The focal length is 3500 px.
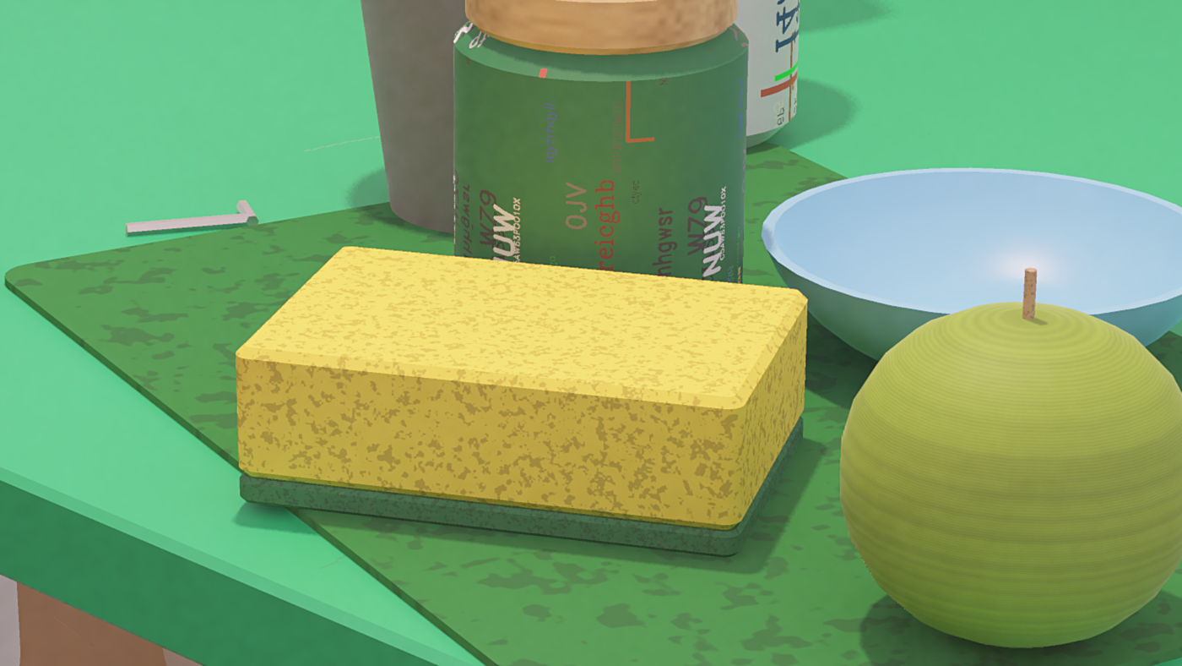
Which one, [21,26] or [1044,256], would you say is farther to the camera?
[21,26]

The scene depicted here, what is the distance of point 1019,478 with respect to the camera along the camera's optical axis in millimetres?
673

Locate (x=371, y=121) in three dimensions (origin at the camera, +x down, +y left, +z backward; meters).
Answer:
(-0.064, 0.066, -1.057)

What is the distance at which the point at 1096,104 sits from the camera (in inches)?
42.55

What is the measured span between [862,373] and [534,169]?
3.91 inches

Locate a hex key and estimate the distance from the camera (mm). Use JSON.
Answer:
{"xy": [195, 223], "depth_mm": 958}

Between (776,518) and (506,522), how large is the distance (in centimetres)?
6.0

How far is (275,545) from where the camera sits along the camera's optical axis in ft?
2.498

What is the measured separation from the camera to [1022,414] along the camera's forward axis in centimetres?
67.6

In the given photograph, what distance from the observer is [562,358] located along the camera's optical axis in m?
0.760

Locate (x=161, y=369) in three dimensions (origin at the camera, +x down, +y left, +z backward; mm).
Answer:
(9, 105, -854)

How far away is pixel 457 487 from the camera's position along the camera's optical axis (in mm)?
761

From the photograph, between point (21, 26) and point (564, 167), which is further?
point (21, 26)

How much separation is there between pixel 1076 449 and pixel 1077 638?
4.5 centimetres

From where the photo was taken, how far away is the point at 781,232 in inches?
34.34

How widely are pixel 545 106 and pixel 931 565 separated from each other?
0.590ft

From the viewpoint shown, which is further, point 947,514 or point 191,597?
point 191,597

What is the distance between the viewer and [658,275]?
82.9 centimetres
